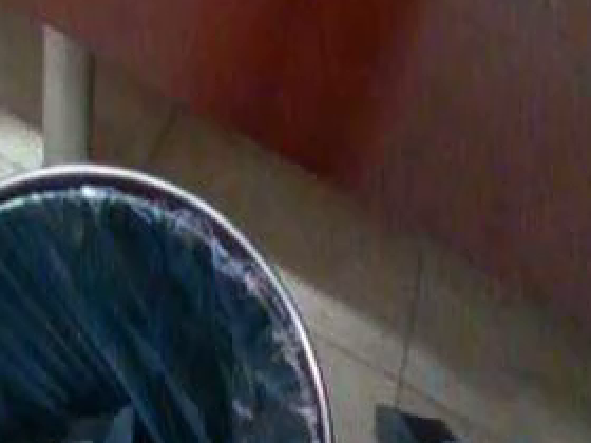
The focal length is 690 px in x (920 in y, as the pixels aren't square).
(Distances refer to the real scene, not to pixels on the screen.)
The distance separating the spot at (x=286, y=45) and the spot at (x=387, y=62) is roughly 68mm.
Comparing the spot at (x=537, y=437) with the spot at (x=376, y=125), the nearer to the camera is the spot at (x=376, y=125).
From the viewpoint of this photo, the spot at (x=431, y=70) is 448mm away.
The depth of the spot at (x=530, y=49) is 423mm.
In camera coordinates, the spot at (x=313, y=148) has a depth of 510mm.
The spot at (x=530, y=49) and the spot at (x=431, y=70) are 58mm apart.
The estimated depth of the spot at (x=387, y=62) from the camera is 455mm.
